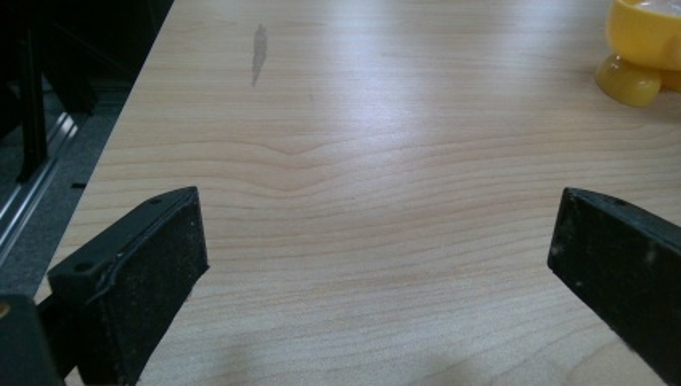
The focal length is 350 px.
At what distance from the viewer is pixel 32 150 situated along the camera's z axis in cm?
105.0

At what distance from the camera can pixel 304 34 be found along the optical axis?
0.29 metres

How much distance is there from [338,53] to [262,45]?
60 millimetres

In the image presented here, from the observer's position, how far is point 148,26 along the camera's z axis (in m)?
1.20

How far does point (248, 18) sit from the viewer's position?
0.31 m

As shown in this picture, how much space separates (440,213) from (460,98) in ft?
0.36

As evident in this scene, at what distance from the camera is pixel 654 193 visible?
185 millimetres

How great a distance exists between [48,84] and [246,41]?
1329 millimetres

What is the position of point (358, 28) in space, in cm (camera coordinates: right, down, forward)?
(1.8, -14.8, 31.2)

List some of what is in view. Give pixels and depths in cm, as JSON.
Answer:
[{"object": "dish", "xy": [643, 49], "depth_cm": 22.6}]

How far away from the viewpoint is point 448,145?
0.21 meters

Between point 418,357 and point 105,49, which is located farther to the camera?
point 105,49

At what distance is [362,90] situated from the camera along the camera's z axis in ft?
0.79

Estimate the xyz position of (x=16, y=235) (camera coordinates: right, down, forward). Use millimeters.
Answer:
(-857, 115, 918)

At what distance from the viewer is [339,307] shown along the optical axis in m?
0.13

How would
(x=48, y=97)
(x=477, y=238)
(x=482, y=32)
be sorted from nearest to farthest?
(x=477, y=238)
(x=482, y=32)
(x=48, y=97)

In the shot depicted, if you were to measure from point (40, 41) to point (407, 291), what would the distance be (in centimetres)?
136.6

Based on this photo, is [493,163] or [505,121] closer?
[493,163]
